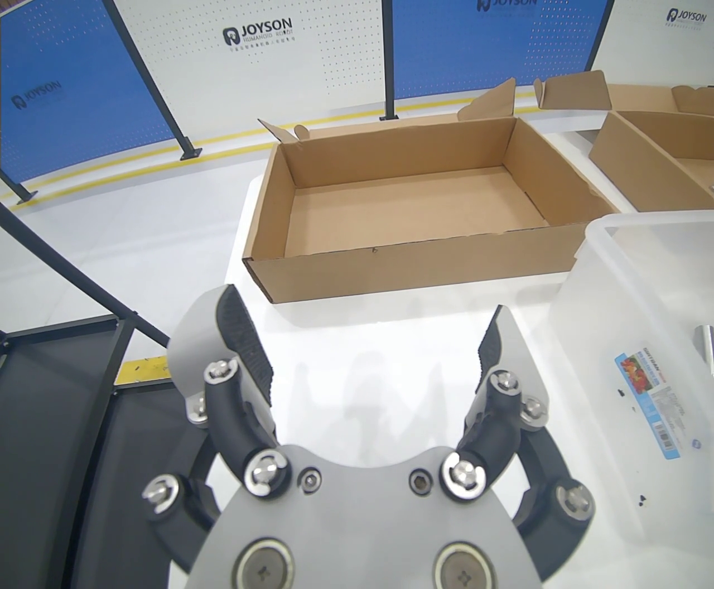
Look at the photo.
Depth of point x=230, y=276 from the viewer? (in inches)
11.7 in
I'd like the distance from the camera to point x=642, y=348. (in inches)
5.4 in
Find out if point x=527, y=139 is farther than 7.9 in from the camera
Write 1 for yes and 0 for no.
1
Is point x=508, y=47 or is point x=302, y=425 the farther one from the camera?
point x=508, y=47
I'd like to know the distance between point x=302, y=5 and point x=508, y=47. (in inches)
50.4 in
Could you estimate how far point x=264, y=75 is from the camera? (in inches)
58.3 in
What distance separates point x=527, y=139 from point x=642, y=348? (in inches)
11.3 in
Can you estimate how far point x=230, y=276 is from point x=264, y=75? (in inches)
69.6 in
